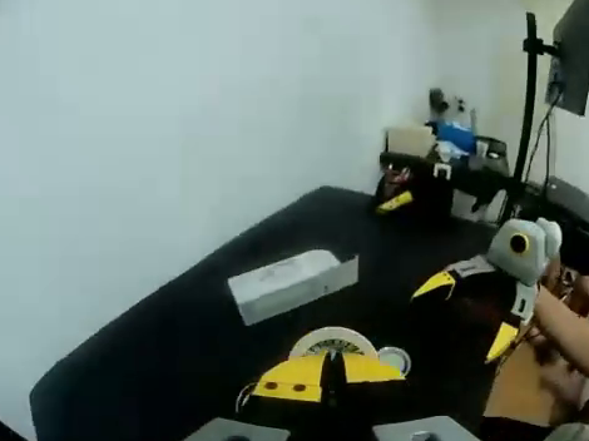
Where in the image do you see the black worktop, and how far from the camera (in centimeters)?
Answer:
<169, 348>, 40.0 cm
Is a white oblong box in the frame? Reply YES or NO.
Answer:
YES.
